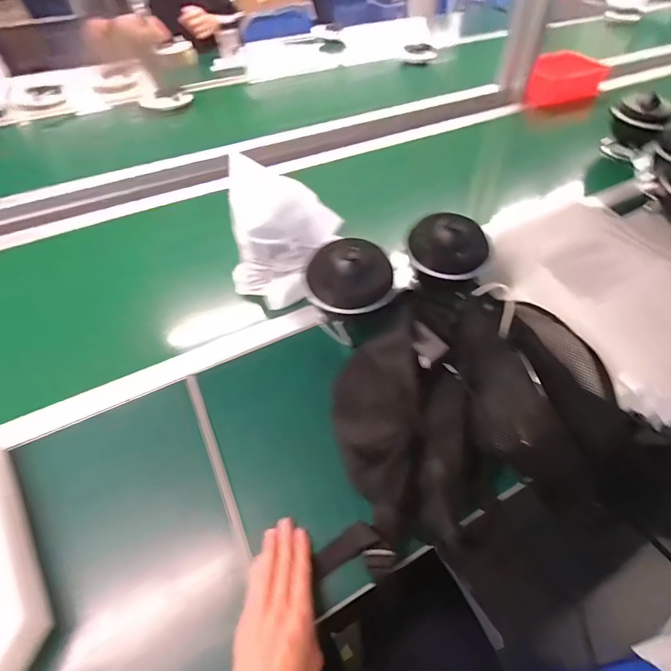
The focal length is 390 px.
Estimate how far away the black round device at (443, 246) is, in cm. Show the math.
Edges: (406, 246), (490, 246)
Physical size ≈ 13.4 cm
Size in the image = 490 - 406 = 84 px
Depth = focal length * physical size / size in the image = 390 * 13.4 / 84 = 62.2 cm
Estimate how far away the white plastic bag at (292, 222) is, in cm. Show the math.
Edges: (271, 170), (271, 310)
Physical size ≈ 23.8 cm
Size in the image = 310 - 170 = 140 px
Depth = focal length * physical size / size in the image = 390 * 23.8 / 140 = 66.3 cm
